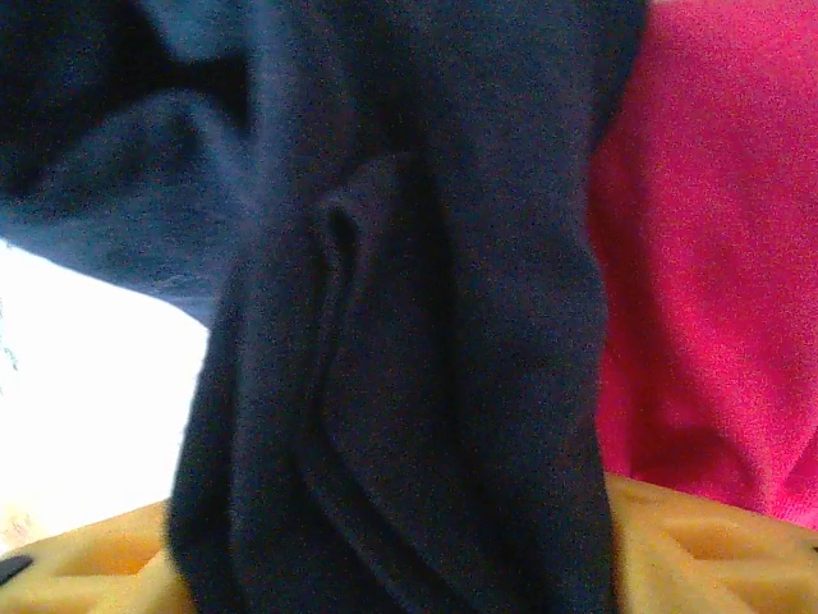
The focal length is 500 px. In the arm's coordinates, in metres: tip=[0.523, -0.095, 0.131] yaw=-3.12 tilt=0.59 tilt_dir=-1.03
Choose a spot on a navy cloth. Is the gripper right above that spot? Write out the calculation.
Navy cloth: at (390, 454)
Where the gripper would land: (419, 496)
Error right in the picture: about 0.004 m
Error up in the picture: about 0.014 m
Picture right, in the arm's axes = (cos(yaw), sin(yaw)) = (cos(-3.12), sin(-3.12)) = (-1.000, -0.022)
Picture up, in the arm's axes = (-sin(yaw), cos(yaw)) = (0.022, -1.000)
Move = error right * picture right + error up * picture up = 0.004 * (-1.000, -0.022) + 0.014 * (0.022, -1.000) = (-0.004, -0.014) m
Target = tip + move = (0.523, -0.095) + (-0.004, -0.014) = (0.519, -0.109) m
Length of the move = sqrt((-0.004)^2 + (-0.014)^2) = 0.015 m
Lined up (within 0.02 m)? 0.015 < 0.02, so yes
